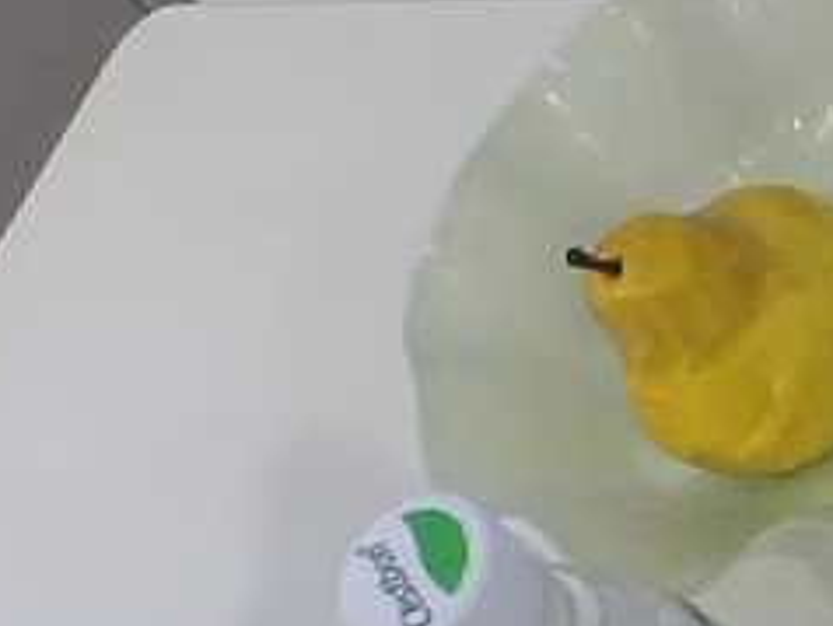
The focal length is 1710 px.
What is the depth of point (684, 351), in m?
0.426
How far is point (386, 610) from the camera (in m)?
0.289
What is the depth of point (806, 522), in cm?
44.6
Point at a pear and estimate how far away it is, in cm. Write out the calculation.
Location: (757, 326)
Edges: (722, 198), (797, 471)
Span in pixels = sqrt((797 - 722)^2 + (471 - 198)^2) = 283 px
Real span ≈ 7.2 cm
Depth = focal length * real span / span in pixels = 1710 * 7.2 / 283 = 43.5 cm
